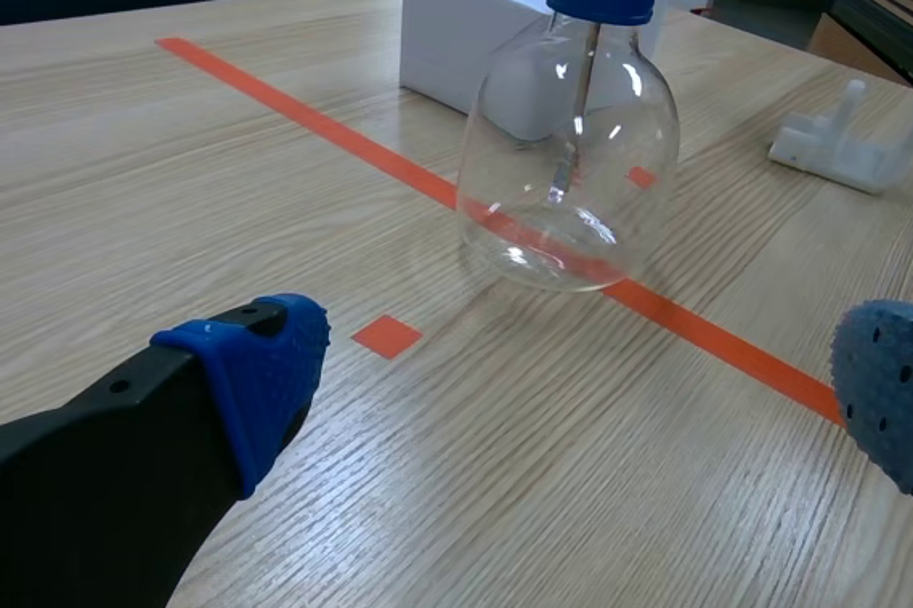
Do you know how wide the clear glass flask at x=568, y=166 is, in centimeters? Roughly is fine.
9 cm

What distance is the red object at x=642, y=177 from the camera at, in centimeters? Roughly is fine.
25 cm

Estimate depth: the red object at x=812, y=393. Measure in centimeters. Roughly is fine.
26 cm

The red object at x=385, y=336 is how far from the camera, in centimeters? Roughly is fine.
25 cm

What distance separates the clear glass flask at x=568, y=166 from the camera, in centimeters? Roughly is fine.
24 cm

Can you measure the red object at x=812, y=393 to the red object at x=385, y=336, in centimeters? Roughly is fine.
18 cm

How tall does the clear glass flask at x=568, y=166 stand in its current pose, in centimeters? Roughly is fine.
11 cm

